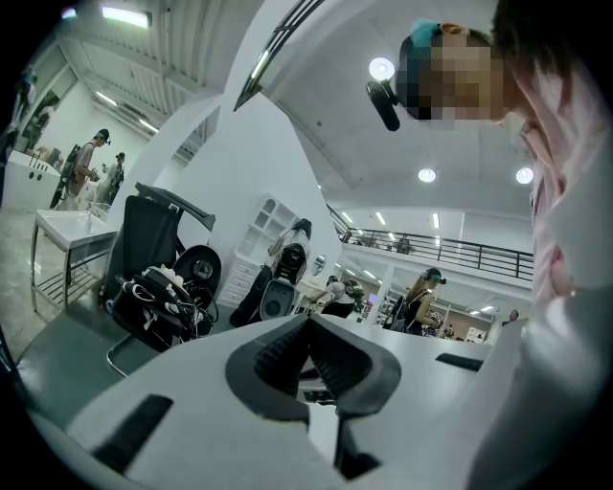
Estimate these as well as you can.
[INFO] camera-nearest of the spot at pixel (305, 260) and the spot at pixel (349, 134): spot at pixel (305, 260)
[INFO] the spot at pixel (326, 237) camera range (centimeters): 357
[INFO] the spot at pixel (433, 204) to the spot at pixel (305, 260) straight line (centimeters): 598
